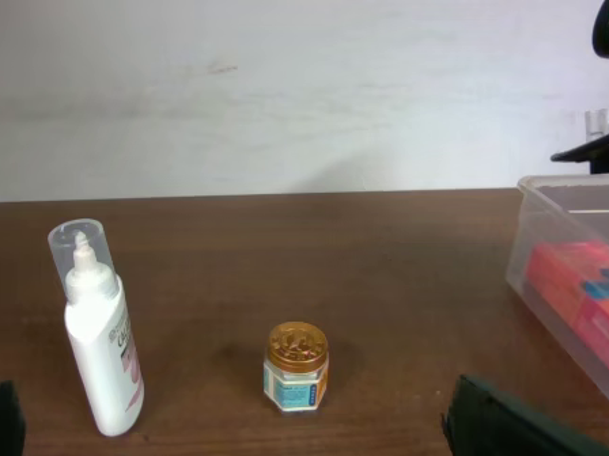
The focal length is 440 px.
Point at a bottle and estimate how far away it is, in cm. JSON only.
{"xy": [97, 316], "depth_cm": 24.0}
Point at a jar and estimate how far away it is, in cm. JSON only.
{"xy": [297, 352], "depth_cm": 28.3}
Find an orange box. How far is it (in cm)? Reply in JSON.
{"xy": [598, 291], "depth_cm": 30.2}
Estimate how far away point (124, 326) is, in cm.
25.7
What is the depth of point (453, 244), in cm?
48.8
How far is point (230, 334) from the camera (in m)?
0.37
